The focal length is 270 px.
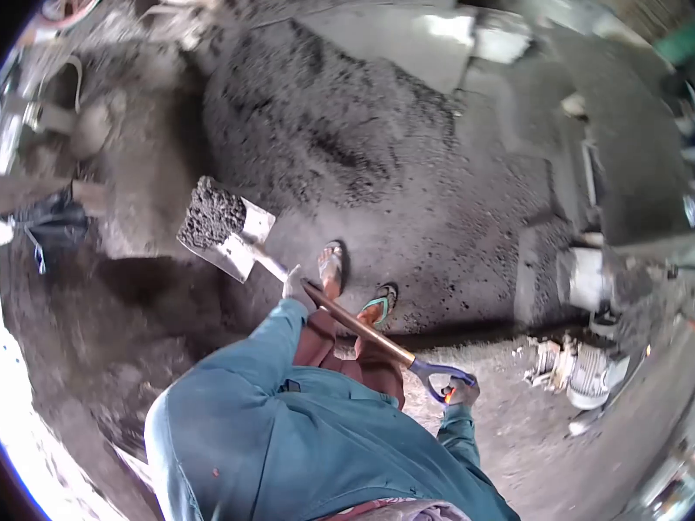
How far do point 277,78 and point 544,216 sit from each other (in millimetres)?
1355

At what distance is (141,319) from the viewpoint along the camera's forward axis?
3.288 ft

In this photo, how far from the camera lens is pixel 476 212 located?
3.776 feet

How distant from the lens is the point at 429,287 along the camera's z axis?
3.977 feet

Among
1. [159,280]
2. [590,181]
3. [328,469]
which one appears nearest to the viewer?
[328,469]

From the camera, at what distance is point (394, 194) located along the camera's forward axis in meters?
1.190

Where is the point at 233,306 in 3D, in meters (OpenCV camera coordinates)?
(-0.577, 0.233, 1.253)

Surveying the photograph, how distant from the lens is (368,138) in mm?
1108

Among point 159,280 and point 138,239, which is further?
point 159,280

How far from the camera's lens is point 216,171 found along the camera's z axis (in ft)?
3.431

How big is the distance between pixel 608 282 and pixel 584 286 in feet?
0.731

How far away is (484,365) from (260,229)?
105.7 centimetres

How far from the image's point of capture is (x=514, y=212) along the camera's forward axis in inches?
43.96

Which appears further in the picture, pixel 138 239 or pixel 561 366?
pixel 561 366

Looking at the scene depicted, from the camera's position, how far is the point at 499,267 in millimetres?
1150

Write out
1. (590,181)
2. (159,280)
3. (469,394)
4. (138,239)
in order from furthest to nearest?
(159,280) > (590,181) > (138,239) > (469,394)

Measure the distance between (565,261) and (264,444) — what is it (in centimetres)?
135.9

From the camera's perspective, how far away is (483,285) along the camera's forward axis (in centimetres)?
115.6

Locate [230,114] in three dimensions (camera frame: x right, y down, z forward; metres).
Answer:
(-0.491, -0.590, 0.904)

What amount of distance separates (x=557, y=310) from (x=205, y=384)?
1.447 m

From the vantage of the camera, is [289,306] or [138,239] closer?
[289,306]

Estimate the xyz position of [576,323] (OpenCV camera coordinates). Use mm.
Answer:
(1199, 344, 999)

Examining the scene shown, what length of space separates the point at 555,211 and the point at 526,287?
1.408ft
